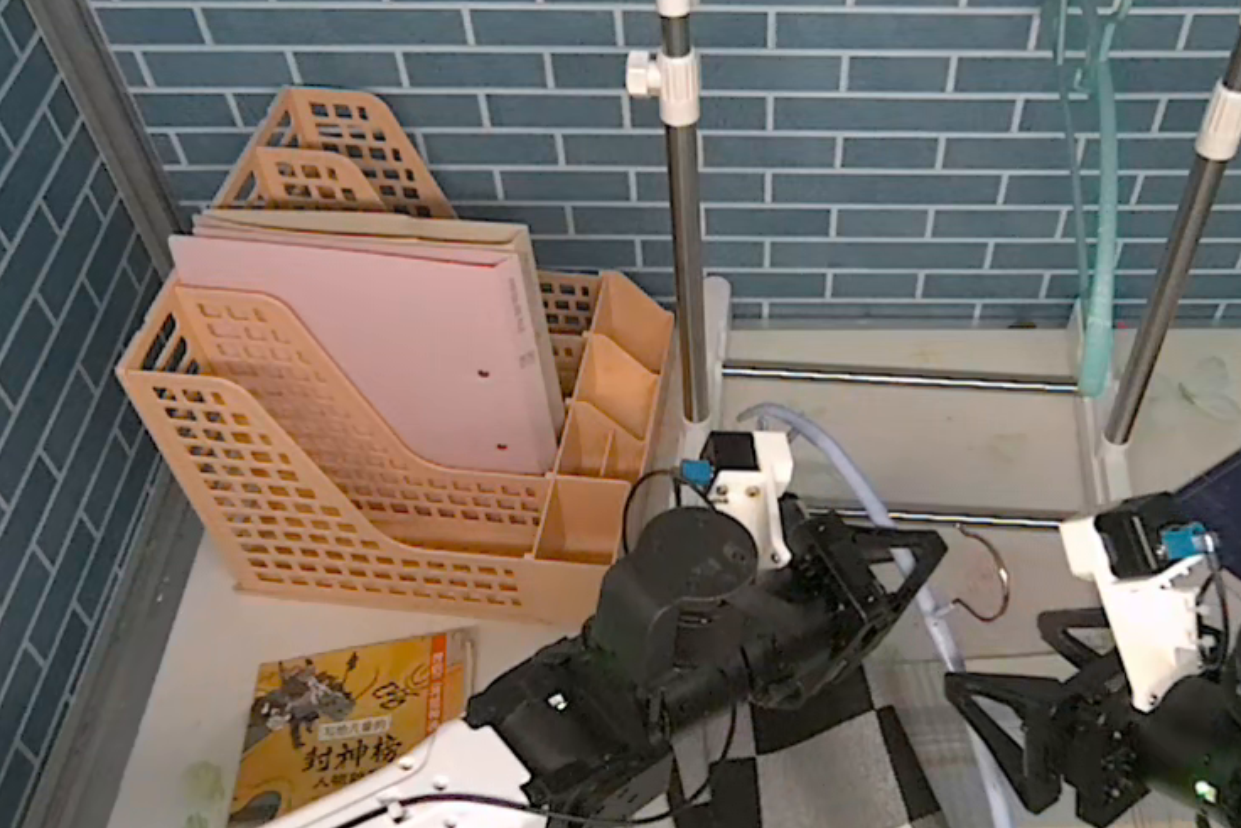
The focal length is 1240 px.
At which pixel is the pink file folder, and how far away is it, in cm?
(445, 356), 92.3 cm
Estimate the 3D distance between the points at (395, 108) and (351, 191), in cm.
9.5
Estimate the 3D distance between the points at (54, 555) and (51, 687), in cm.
10.5
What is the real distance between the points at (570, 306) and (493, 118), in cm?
19.1
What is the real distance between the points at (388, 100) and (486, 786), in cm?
69.8
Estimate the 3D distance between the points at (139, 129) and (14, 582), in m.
0.402
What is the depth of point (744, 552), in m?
0.567
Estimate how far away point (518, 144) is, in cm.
110.1
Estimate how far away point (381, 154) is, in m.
1.065
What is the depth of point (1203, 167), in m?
0.856
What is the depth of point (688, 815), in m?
0.881
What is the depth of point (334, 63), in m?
1.042
